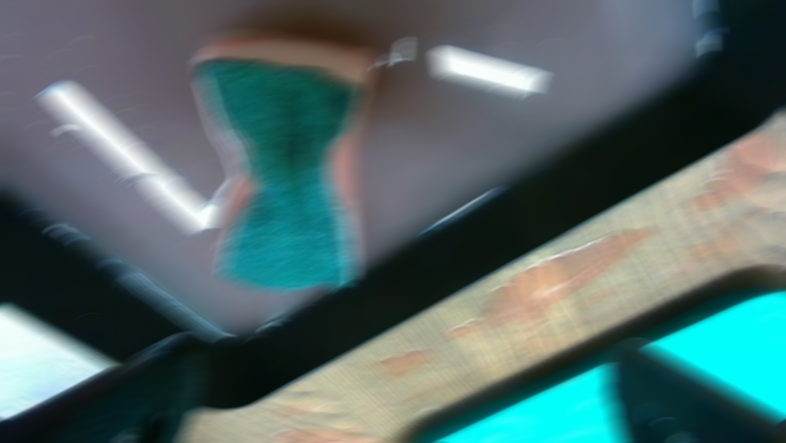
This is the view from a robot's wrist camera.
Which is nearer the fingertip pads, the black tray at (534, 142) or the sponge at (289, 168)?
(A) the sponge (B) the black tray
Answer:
(A)
